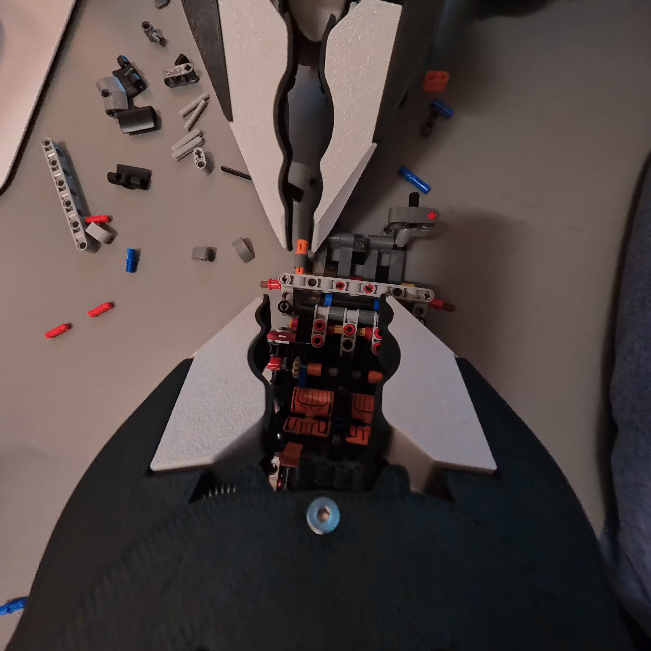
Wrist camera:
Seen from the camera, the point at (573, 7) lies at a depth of 19 cm.
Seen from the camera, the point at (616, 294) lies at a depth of 17 cm.
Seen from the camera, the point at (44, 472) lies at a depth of 18 cm.
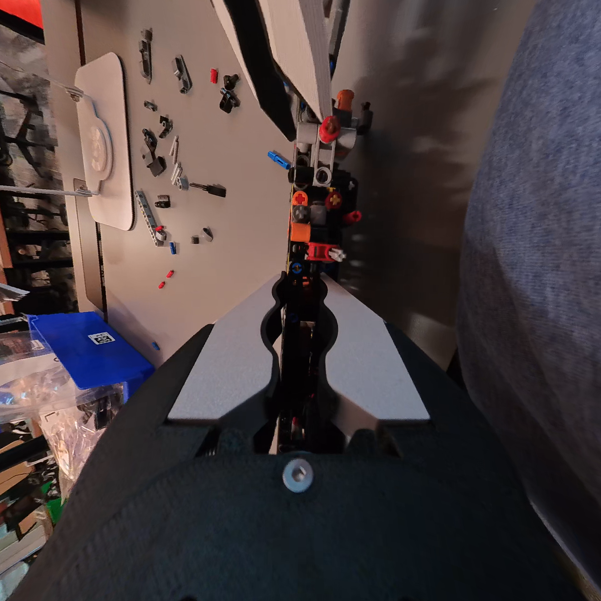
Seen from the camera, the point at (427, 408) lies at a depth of 7 cm.
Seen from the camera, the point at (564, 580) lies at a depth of 4 cm.
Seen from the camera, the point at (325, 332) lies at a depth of 11 cm.
